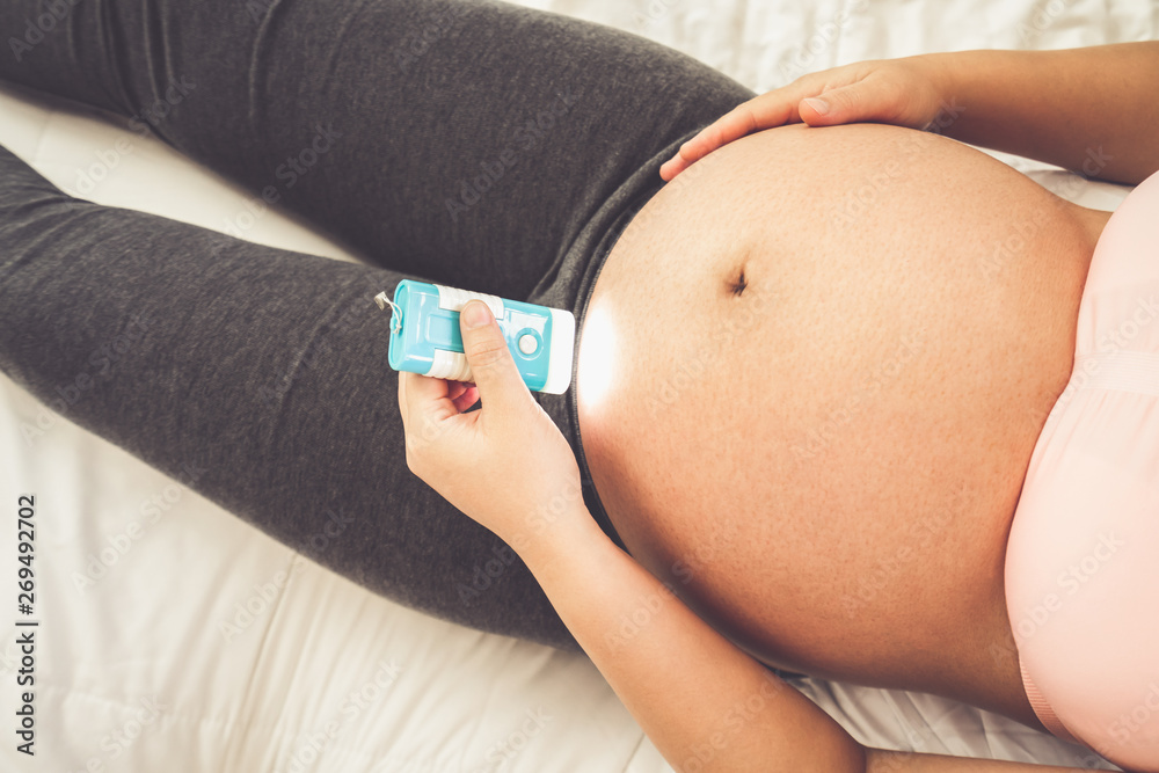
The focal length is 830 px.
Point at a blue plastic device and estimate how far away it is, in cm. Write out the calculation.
Pixel: (444, 340)
Edges: (379, 307), (571, 351)
Apparent size = sqrt((571 - 379)**2 + (351 - 307)**2) = 197 px
Real size ~ 11.0 cm
Distance from the camera = focal length * real size / apparent size = 830 * 11.0 / 197 = 46.3 cm
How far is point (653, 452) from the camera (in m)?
0.510
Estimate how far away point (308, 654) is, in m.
0.638
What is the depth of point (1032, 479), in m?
0.456
